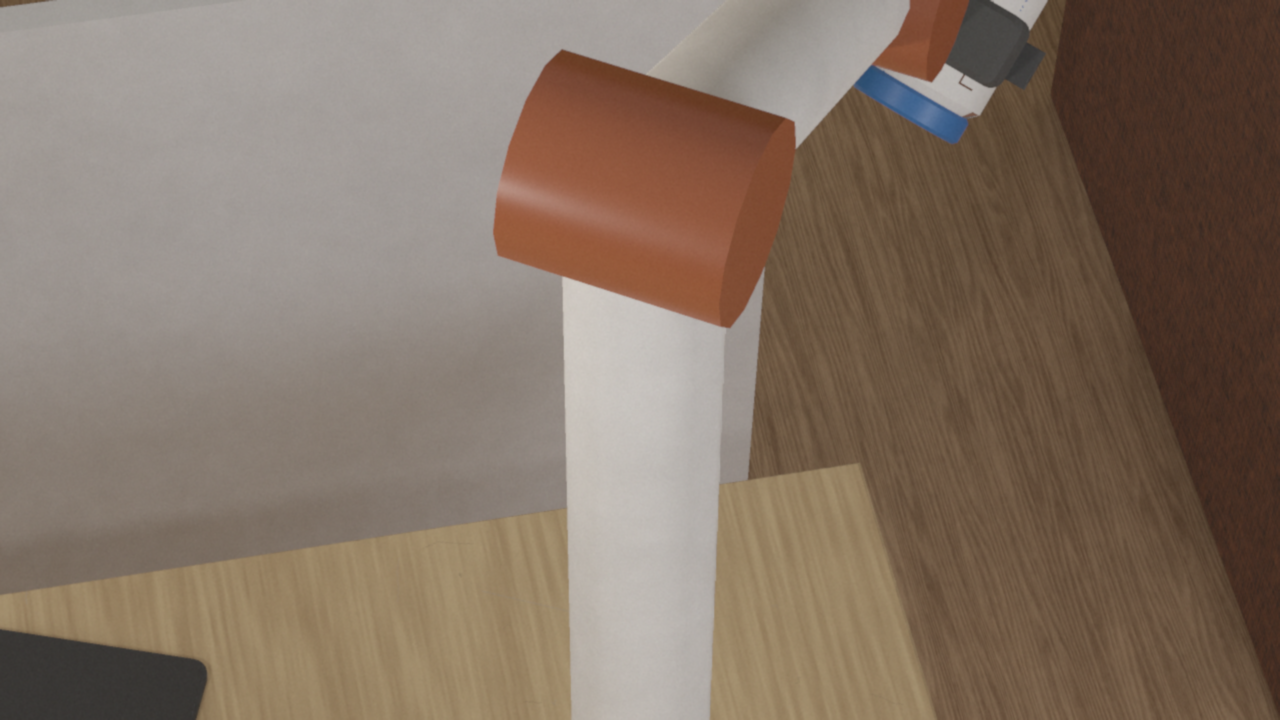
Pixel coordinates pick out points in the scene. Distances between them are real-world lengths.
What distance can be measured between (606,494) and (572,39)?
2.689ft

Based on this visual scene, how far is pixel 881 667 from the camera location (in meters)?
2.122

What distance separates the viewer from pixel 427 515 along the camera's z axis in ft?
8.617

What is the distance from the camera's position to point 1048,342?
10.355 ft

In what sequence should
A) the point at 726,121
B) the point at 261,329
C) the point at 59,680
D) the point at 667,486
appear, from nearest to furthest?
the point at 726,121 → the point at 667,486 → the point at 59,680 → the point at 261,329

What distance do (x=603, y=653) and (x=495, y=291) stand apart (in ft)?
2.867

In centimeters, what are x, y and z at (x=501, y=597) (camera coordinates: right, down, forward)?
(-8.0, 13.7, 214.5)

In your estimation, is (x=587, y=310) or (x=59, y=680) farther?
(x=59, y=680)

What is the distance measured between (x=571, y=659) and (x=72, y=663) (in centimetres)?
54.6

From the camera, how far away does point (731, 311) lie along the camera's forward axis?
1.364m

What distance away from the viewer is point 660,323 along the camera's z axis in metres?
1.387

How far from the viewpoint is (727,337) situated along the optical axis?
8.320 ft

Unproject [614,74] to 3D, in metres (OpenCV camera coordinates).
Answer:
(-0.009, -0.104, 1.356)

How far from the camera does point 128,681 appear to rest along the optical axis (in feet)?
6.870

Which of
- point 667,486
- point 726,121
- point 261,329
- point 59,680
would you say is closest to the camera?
point 726,121

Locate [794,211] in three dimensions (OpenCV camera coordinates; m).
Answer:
(0.135, -0.130, 3.239)

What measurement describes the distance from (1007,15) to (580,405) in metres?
0.439

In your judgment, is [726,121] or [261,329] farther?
[261,329]

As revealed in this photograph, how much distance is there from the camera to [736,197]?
1.323 m

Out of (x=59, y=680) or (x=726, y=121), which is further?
(x=59, y=680)

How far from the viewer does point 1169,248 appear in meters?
3.032

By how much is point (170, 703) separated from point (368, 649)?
118mm

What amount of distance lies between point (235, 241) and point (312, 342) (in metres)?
0.122
